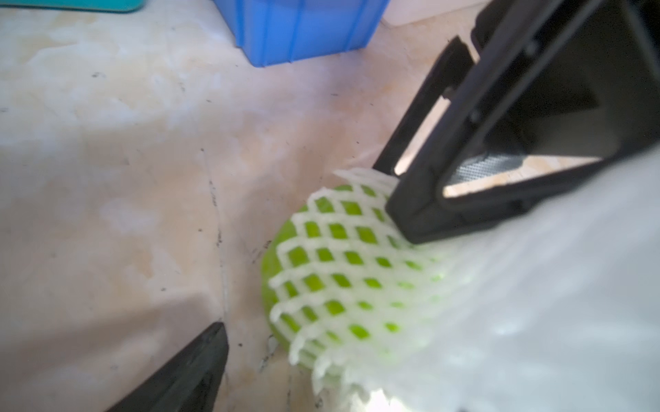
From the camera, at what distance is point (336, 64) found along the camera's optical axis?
0.20 metres

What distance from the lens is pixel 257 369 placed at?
4.37 inches

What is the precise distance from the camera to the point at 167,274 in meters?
0.11

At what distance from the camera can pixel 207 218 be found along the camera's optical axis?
0.414 feet

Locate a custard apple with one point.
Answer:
(282, 256)

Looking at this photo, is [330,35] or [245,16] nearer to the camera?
[245,16]

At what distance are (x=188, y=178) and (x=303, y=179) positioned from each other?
66 millimetres

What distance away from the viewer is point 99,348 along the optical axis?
0.10 meters

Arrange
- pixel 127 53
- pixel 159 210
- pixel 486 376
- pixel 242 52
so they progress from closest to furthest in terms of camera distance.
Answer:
pixel 486 376, pixel 159 210, pixel 127 53, pixel 242 52

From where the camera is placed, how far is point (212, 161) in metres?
0.14

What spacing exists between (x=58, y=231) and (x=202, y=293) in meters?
0.07

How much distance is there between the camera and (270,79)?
173 mm

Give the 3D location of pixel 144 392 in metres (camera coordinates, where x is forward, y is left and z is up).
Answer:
(0.061, 0.050, -0.047)

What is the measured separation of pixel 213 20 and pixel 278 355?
0.712 ft

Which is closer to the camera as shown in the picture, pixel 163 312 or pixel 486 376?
pixel 486 376

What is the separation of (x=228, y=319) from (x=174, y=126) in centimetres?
10.8

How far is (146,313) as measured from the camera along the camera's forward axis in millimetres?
104

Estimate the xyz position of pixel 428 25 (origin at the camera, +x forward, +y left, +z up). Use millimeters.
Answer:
(281, -115, 203)
